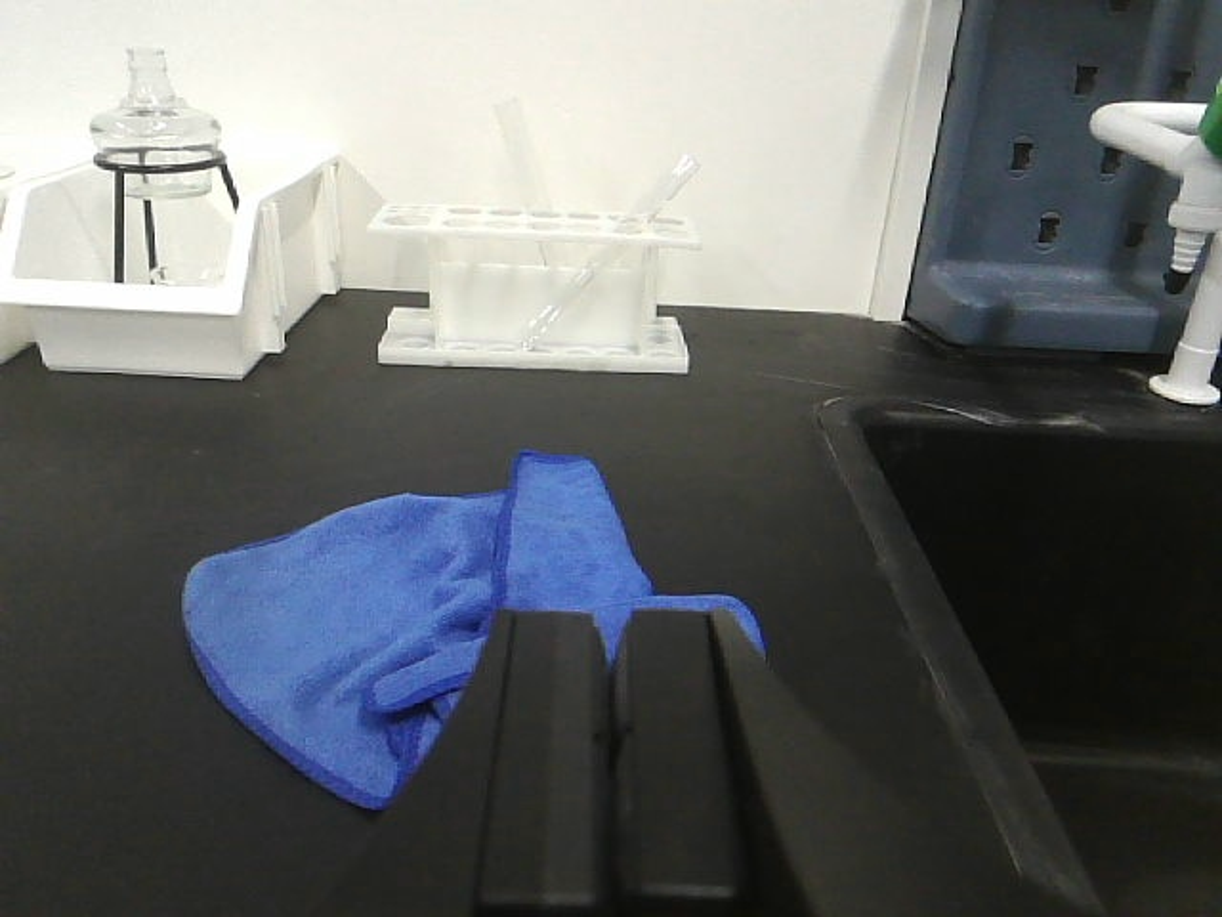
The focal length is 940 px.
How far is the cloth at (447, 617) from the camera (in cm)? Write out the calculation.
Real size: about 17.7 cm
Endpoints: (231, 710), (627, 541)
Size in the image = sqrt((627 - 231)^2 + (710 - 541)^2) = 431 px
Distance = focal length * real size / size in the image = 940 * 17.7 / 431 = 38.6 cm
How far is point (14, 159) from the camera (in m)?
0.763
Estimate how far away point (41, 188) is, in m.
0.615
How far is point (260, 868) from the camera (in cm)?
29.1
